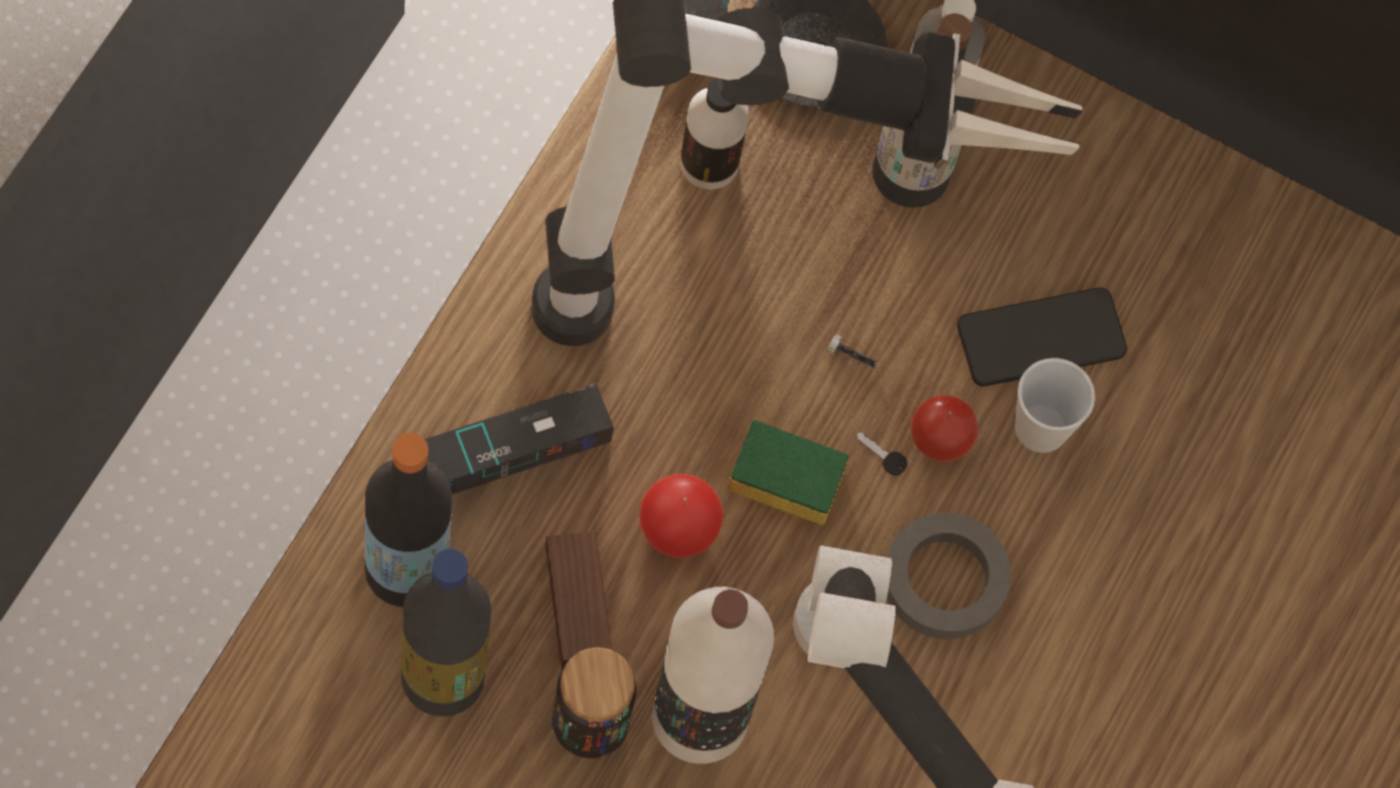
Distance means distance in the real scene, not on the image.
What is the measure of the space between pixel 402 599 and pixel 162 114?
59.5 centimetres

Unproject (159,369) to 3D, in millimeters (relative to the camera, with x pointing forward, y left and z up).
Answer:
(4250, 597, 27)

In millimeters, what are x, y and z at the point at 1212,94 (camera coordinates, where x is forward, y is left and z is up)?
(3777, -503, 294)

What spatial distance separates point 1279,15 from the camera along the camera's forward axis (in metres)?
3.60

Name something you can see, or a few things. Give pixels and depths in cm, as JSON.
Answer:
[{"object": "cup", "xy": [1052, 403], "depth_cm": 363.0}, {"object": "jar", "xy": [594, 703], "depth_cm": 336.5}]

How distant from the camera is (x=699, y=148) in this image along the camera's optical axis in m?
3.62

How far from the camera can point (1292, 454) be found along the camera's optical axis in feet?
11.95

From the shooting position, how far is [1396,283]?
3719 mm

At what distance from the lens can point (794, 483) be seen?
3.55 m

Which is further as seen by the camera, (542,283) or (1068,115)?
(542,283)

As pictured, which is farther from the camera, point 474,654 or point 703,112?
point 703,112

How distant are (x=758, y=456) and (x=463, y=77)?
1042 millimetres

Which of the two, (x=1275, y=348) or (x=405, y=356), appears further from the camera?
(x=405, y=356)

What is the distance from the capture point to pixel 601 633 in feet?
11.45

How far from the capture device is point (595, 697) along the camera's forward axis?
336.7 cm

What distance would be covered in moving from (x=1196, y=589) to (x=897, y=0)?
0.66 metres

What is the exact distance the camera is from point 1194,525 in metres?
3.61

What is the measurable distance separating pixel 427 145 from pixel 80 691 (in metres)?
0.75
